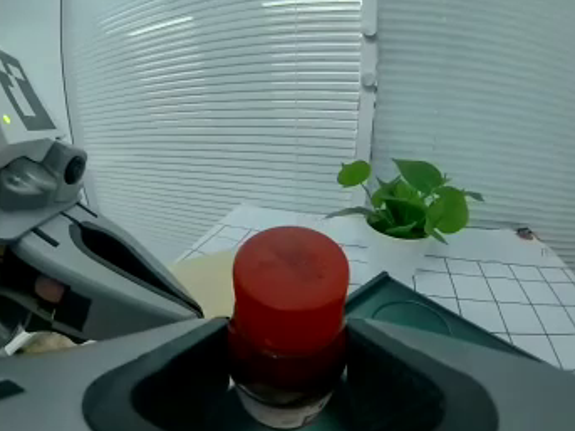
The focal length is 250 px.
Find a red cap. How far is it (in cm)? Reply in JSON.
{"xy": [290, 274], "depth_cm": 7.6}
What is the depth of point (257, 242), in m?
0.09
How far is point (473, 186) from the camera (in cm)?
53.3
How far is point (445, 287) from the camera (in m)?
0.36
